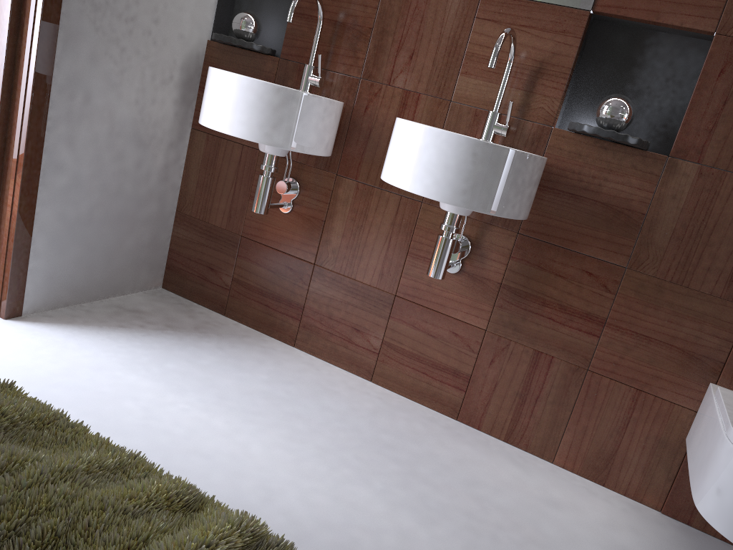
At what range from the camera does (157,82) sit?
2.12 m

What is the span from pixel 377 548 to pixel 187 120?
164 centimetres

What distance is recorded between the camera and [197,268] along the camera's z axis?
7.92 ft

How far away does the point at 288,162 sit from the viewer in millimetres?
2137

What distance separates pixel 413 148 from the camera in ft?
5.16

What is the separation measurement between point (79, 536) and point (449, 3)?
179 cm

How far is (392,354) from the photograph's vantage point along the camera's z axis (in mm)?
2113

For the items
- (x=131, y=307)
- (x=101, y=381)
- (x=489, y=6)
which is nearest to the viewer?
(x=101, y=381)

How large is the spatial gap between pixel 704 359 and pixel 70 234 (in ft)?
6.28

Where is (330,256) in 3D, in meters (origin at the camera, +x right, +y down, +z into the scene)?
(-0.12, -0.06, 2.17)

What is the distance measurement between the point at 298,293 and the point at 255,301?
0.62 ft

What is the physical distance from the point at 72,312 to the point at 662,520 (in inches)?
74.8

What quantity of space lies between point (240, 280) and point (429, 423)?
0.87 meters

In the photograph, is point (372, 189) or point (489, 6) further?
point (372, 189)

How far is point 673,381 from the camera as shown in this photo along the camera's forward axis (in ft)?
5.77

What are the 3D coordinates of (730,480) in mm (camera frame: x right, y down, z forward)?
(741, 417, 1292)

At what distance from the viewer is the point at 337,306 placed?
7.14 ft

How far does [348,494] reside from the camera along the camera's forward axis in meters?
1.51

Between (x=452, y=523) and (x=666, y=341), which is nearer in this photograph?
(x=452, y=523)

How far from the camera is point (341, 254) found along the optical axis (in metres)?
2.15

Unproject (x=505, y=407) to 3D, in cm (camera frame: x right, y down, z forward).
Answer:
(43, 41, 197)

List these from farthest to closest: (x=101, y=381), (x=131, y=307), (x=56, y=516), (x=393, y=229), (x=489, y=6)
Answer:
(x=131, y=307) > (x=393, y=229) > (x=489, y=6) > (x=101, y=381) > (x=56, y=516)

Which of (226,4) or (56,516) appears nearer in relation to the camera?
(56,516)
